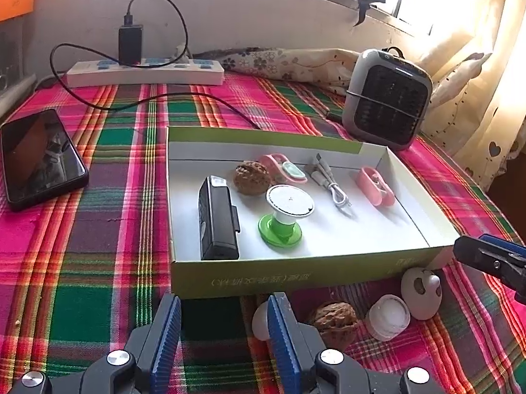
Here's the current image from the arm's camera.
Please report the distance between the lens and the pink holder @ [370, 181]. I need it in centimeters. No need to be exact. Approximately 26 centimeters.
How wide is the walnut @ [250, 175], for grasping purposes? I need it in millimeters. Approximately 29 millimeters.
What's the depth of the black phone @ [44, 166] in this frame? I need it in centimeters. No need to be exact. Approximately 22 centimeters.
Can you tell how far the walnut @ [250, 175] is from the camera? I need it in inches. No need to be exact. Approximately 9 inches.
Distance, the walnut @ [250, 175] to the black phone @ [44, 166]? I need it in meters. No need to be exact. Approximately 0.18 meters.
